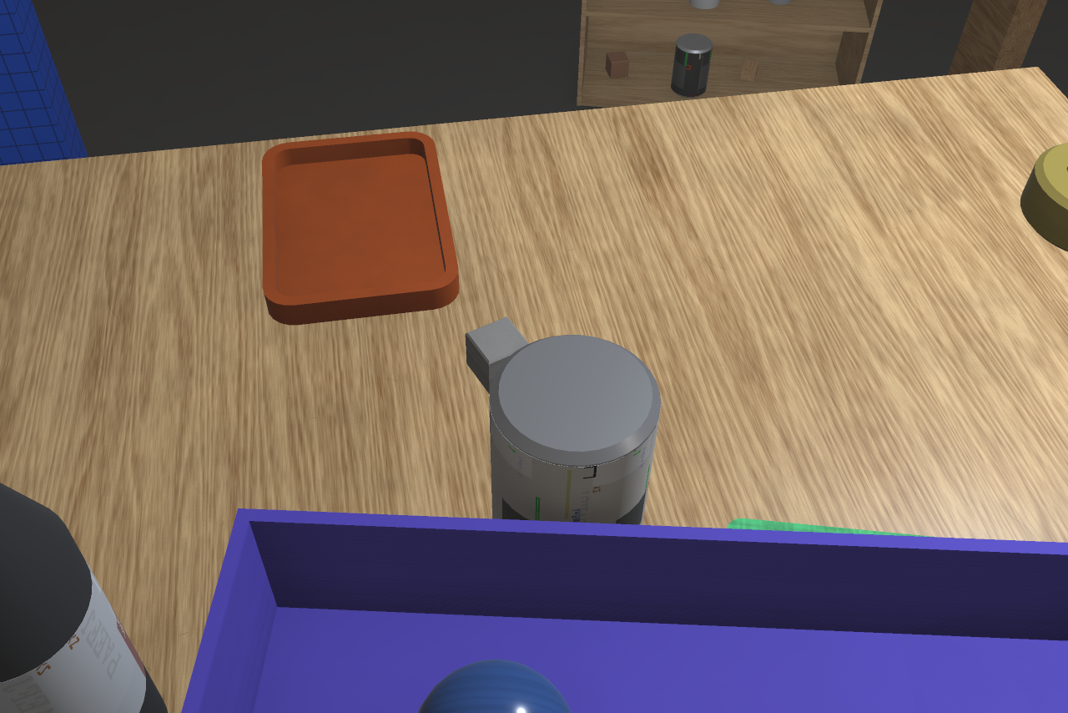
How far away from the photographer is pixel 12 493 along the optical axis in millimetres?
345

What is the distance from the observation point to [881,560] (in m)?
0.446

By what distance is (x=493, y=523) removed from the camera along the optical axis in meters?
0.444

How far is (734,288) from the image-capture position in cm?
65.5

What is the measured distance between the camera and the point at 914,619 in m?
0.481

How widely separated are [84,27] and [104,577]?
218.5 cm

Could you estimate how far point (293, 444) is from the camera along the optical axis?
22.32 inches

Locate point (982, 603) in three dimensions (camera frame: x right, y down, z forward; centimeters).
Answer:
(20.0, 11.0, 46.8)

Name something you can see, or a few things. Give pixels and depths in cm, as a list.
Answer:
- can (572, 432): 43.4 cm
- tray (355, 229): 68.4 cm

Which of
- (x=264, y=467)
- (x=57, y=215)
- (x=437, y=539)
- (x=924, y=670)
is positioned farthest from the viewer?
(x=57, y=215)

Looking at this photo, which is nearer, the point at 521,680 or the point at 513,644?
the point at 521,680

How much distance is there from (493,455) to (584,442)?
0.053 meters

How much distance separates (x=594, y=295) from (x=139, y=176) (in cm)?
32.9

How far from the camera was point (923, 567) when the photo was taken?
449mm

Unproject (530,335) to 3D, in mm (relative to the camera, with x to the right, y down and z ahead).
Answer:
(-2, -13, 625)

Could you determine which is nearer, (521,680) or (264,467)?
(521,680)

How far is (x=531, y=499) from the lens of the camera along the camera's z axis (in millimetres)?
454

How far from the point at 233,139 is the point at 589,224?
1.562 metres
